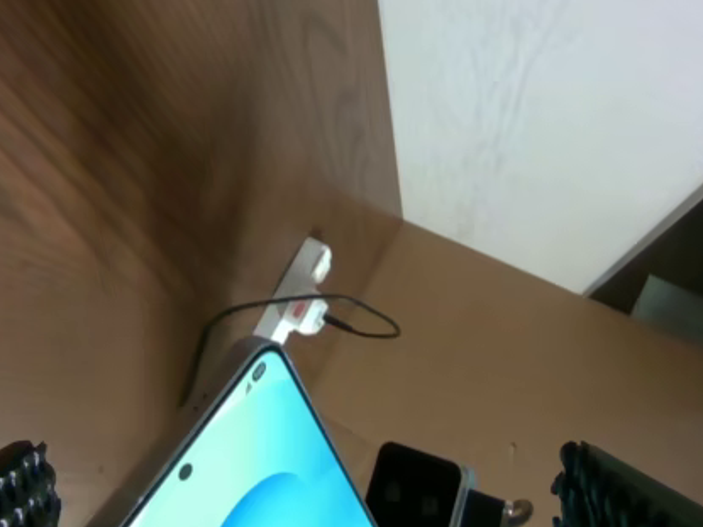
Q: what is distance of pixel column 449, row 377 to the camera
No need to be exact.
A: Estimated at 103 centimetres.
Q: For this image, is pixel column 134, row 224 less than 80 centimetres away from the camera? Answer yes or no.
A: yes
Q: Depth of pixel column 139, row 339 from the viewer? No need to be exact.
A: 43 centimetres.
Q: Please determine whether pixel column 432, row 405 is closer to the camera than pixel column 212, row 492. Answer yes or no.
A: no
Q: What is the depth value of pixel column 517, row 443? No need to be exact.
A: I'd estimate 97 centimetres.
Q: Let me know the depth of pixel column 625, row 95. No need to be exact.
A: About 54 centimetres from the camera.
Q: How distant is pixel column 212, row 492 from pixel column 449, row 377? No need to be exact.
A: Approximately 95 centimetres.
